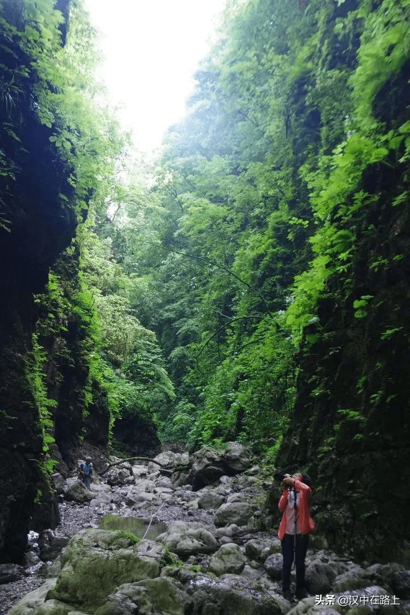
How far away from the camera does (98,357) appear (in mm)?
16625

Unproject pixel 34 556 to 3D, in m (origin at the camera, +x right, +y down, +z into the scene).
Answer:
(-2.75, 4.00, 7.07)

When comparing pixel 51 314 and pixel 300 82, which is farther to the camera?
pixel 300 82

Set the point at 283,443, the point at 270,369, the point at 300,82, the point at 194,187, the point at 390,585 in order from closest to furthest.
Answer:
the point at 390,585 → the point at 283,443 → the point at 270,369 → the point at 300,82 → the point at 194,187

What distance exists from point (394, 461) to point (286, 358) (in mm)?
6100

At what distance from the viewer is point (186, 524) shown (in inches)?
324

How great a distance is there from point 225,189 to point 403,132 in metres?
15.9

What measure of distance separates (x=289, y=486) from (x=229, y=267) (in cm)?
1650

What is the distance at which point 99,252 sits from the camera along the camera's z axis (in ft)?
80.6

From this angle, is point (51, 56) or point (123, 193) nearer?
point (51, 56)

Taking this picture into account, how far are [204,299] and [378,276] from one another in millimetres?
16021

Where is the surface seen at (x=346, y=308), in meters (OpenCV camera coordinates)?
(2.39, 0.01, 7.42)

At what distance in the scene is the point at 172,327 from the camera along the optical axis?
94.4ft

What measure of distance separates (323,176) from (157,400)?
52.7ft

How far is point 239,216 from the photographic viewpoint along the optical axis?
20000 mm

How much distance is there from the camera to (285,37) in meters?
15.2

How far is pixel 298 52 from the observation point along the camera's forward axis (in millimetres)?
13930

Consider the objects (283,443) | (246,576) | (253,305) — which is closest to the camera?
(246,576)

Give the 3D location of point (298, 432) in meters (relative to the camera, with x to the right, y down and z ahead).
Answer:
(1.70, 2.28, 8.00)

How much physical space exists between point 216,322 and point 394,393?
16194 millimetres

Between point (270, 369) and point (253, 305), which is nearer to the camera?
point (270, 369)

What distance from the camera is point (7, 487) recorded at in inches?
283

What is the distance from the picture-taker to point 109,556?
17.2ft
